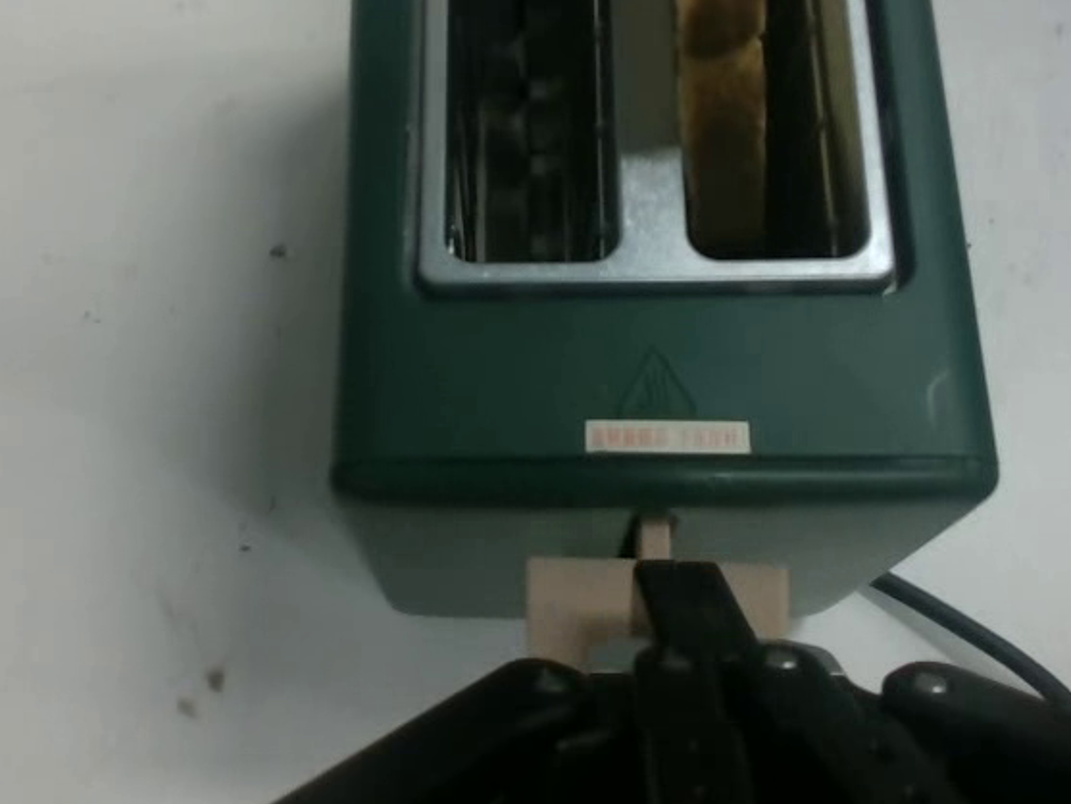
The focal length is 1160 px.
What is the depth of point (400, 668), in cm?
36.8
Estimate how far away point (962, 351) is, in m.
0.224
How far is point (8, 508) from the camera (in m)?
0.388
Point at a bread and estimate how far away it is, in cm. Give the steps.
Position in the image: (725, 89)
Edge pixels: (679, 105), (766, 105)
Apparent size = 766 - 679 = 87 px
Physical size ≈ 1.7 cm
Depth = focal length · physical size / apparent size = 1160 · 1.7 / 87 = 22.7 cm
